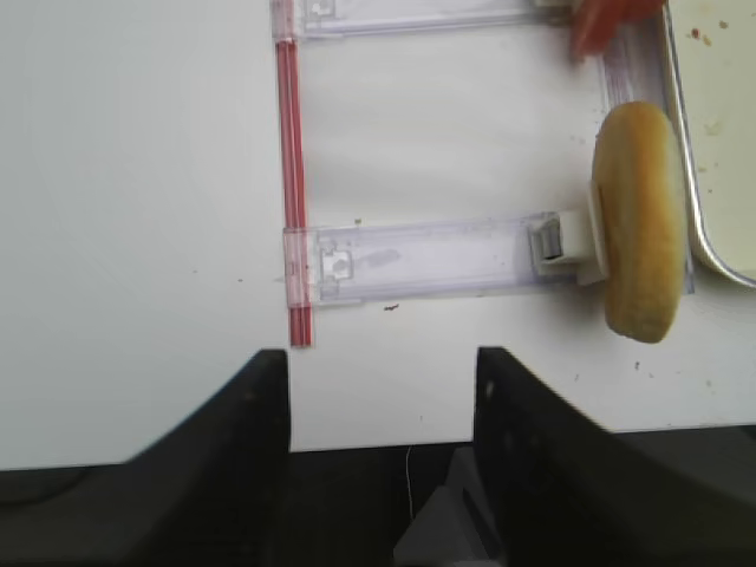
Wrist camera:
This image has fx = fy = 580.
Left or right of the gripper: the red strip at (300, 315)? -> Confirmed: left.
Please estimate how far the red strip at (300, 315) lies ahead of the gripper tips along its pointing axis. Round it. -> The red strip at (300, 315): 6 inches.
